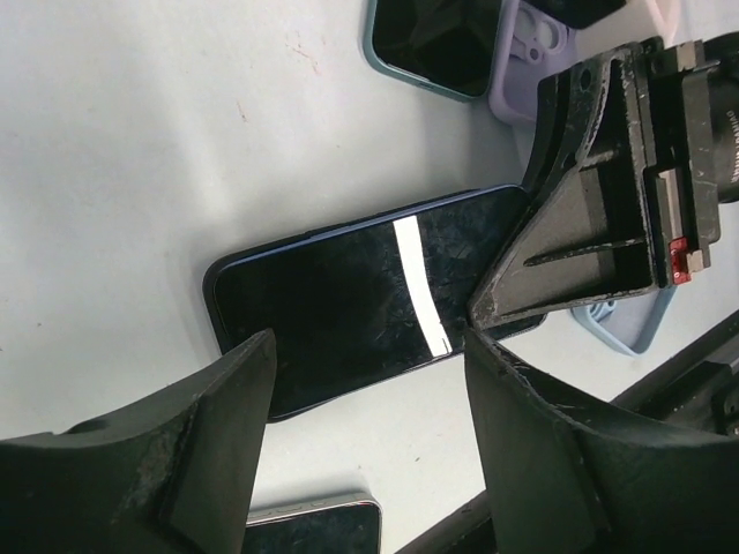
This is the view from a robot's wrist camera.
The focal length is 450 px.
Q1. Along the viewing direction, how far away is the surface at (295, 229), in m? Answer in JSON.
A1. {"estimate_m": 0.204}

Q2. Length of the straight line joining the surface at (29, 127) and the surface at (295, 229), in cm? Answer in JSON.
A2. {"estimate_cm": 10.3}

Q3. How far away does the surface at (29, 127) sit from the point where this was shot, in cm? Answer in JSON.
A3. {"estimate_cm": 15.8}

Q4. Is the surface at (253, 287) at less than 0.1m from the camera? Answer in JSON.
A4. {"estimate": false}

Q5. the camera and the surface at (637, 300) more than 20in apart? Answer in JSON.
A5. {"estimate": false}

